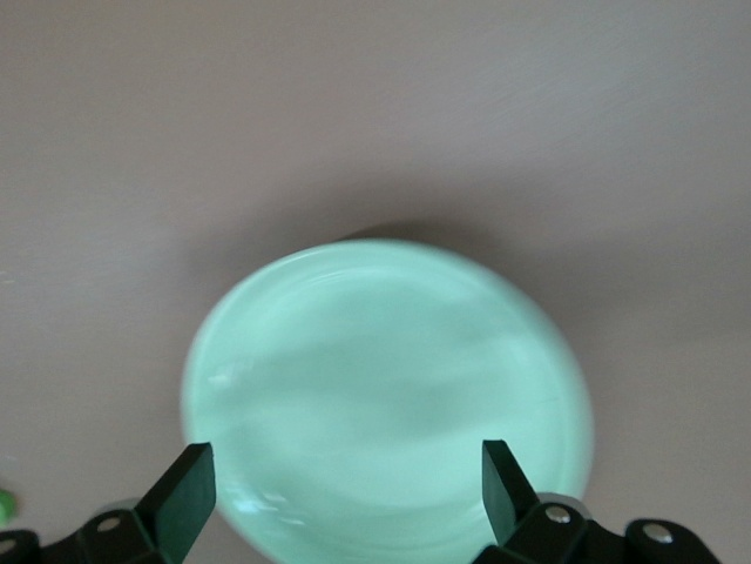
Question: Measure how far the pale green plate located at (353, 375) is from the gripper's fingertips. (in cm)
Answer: 8.1

